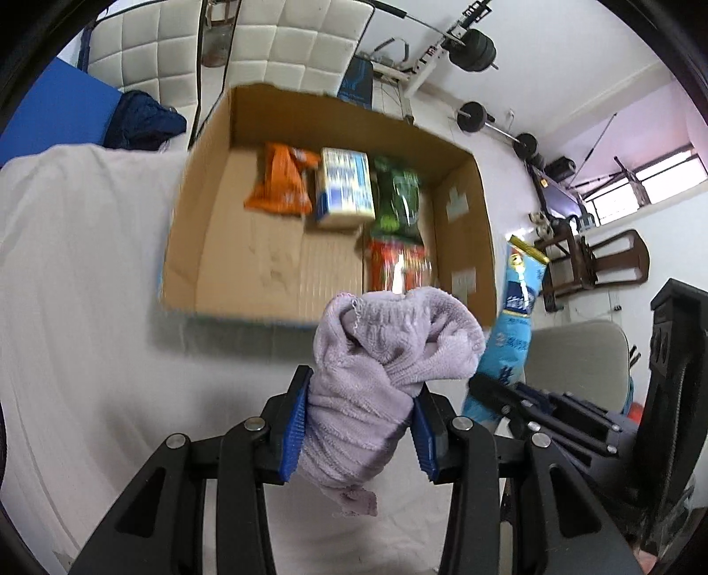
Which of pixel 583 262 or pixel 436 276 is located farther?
pixel 583 262

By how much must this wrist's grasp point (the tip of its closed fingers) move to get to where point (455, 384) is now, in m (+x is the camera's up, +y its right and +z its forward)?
(-0.115, 0.160, 0.280)

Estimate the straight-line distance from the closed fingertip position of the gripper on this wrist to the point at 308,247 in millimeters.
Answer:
208

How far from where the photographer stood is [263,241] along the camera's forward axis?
0.289 meters

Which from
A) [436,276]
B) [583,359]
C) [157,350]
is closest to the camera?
[157,350]

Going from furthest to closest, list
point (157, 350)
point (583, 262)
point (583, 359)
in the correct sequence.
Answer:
1. point (583, 262)
2. point (583, 359)
3. point (157, 350)

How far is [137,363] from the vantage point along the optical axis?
23.0 cm

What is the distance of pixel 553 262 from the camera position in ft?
6.987

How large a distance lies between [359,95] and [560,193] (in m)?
2.930

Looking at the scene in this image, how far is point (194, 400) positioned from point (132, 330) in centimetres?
11.5

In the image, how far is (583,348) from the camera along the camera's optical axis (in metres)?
0.812

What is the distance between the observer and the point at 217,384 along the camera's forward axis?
10.65 inches

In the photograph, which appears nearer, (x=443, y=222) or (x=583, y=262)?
(x=443, y=222)

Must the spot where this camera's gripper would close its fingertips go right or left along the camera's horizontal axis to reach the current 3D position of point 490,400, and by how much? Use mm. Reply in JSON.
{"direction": "right", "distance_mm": 97}

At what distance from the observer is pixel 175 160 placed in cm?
28.3

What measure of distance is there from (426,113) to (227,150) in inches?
93.82

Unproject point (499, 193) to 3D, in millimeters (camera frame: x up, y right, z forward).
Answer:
(945, 1300, 2130)

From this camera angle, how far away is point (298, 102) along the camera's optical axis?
24.7 centimetres

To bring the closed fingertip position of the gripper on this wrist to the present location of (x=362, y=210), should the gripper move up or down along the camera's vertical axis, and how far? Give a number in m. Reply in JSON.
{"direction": "up", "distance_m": 0.130}

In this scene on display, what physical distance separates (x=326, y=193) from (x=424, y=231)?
0.161 m

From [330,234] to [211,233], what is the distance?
14.4cm

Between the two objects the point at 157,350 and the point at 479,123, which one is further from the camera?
the point at 479,123

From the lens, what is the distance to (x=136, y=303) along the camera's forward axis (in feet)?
0.789

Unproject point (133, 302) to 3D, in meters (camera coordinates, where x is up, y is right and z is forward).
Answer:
(-0.009, -0.275, 0.239)

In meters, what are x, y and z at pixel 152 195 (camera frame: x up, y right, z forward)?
(0.135, -0.281, 0.263)

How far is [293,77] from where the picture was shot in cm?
80.4

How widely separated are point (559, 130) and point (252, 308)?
3804 millimetres
